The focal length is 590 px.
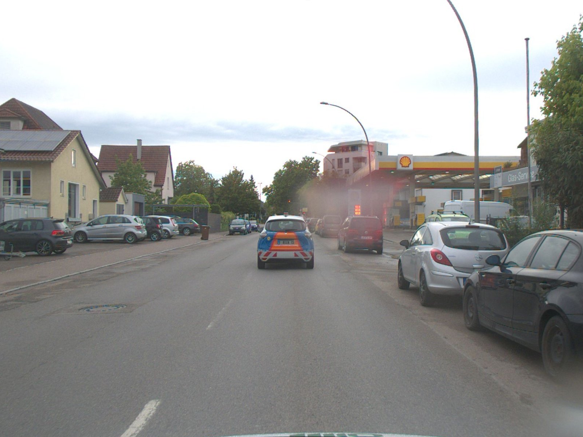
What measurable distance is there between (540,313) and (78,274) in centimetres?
1407

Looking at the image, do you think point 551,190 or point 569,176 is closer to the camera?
point 569,176

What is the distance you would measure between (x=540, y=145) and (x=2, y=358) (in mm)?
11068

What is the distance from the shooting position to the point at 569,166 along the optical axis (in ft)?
40.8

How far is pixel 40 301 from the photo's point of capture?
11.4 m

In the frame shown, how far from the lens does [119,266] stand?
20096 mm

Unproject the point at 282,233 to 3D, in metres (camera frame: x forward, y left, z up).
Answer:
(16.95, 0.24, -0.42)

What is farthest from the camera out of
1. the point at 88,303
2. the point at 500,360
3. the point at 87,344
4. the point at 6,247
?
the point at 6,247

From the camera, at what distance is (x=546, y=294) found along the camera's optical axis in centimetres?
591

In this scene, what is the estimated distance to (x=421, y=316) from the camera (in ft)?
29.7

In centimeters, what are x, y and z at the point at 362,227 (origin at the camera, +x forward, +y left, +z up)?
(2623, -318, -40)

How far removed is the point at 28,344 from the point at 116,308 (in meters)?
2.69

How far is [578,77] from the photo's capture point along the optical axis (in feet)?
44.6

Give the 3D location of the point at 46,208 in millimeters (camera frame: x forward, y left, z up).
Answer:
(32869, 13531, 536)

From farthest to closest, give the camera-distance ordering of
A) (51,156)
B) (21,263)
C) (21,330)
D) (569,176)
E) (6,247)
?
(51,156), (6,247), (21,263), (569,176), (21,330)

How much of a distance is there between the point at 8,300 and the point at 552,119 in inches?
517

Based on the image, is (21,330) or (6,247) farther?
(6,247)

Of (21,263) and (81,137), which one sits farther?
(81,137)

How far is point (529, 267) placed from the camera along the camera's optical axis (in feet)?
21.2

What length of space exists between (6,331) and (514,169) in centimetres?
4028

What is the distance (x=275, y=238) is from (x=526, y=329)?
11068mm

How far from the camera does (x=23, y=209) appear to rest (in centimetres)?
3007

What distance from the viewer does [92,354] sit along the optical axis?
6.77 m
